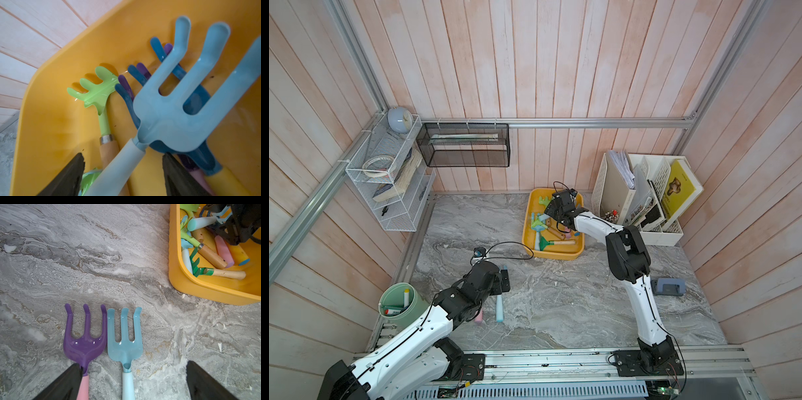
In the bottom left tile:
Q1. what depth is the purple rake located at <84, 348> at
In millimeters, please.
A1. About 182 mm from the camera.

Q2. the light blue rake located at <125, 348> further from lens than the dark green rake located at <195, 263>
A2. no

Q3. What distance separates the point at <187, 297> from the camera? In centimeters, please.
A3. Roughly 26.1 cm from the viewpoint.

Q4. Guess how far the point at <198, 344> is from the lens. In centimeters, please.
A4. 22.8 cm from the camera.

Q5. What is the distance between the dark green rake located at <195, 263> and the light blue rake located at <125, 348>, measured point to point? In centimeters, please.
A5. Close to 25.6 cm.

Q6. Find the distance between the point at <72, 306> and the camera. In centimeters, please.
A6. Looks like 21.1 cm.

